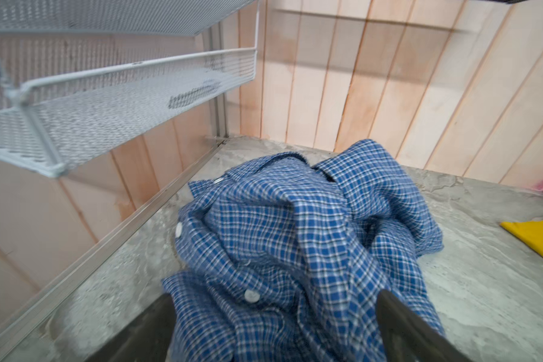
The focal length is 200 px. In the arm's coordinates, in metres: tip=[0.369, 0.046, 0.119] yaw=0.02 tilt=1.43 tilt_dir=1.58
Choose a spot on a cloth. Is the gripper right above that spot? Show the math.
Cloth: at (303, 234)
Going straight down, the gripper lands at: (268, 348)
Gap right in the picture ≈ 0.017 m
Gap up in the picture ≈ 0.030 m
Picture right, in the arm's axes = (cos(yaw), sin(yaw)) = (cos(0.02), sin(0.02)) = (1.000, 0.020)
Picture up, in the arm's axes = (-sin(yaw), cos(yaw)) = (-0.020, 1.000)
Move = gap right × picture right + gap up × picture up = 0.017 × (1.000, 0.020) + 0.030 × (-0.020, 1.000) = (0.016, 0.030) m
New position = tip + move = (0.369, 0.046) + (0.016, 0.030) = (0.385, 0.076) m
Length of the move = √(0.016² + 0.030²) = 0.034 m
Lined up (within 0.02 m)? 0.034 ≥ 0.02, so no
